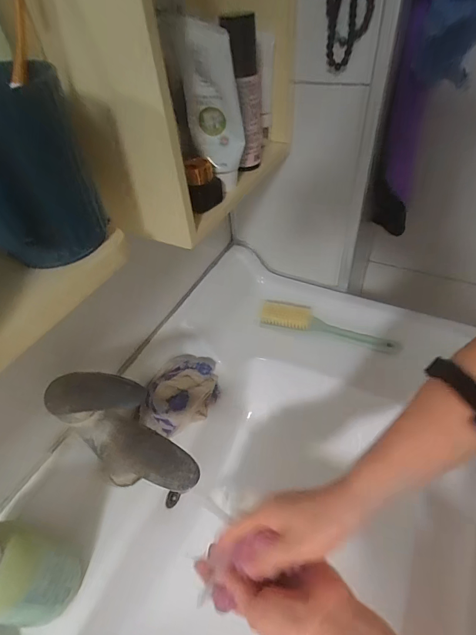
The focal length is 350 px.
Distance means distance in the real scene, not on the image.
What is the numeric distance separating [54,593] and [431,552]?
0.394m

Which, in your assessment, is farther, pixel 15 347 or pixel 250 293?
pixel 250 293

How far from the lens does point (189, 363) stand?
52.9 cm

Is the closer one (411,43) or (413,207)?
(411,43)

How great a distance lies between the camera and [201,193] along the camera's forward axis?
0.349m

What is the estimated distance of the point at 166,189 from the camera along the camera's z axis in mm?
302

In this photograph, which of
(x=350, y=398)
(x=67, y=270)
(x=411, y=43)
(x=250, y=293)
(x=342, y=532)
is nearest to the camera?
(x=67, y=270)

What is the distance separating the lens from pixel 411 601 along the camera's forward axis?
38.2 centimetres

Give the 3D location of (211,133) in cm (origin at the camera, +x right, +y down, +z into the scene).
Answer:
(-2.6, -18.6, 35.4)

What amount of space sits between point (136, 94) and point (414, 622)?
563mm

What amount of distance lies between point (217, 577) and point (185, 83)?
46.9 cm

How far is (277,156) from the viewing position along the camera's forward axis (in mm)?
477

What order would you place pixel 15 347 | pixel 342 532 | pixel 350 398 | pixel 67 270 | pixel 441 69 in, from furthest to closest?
pixel 350 398 > pixel 441 69 > pixel 342 532 > pixel 67 270 > pixel 15 347

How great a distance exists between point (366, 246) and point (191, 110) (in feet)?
1.446

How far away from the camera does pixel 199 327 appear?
55.6 centimetres

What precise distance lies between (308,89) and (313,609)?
1.751ft

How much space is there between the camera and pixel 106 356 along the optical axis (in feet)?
1.512

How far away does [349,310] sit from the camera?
0.596 metres

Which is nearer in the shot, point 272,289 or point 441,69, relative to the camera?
point 441,69

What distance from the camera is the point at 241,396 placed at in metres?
0.577

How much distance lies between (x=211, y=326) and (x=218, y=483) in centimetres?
24.6

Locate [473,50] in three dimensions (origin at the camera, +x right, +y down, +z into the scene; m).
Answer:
(0.265, -0.300, 0.394)

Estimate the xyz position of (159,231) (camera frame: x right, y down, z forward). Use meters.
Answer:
(-0.076, -0.083, 0.338)
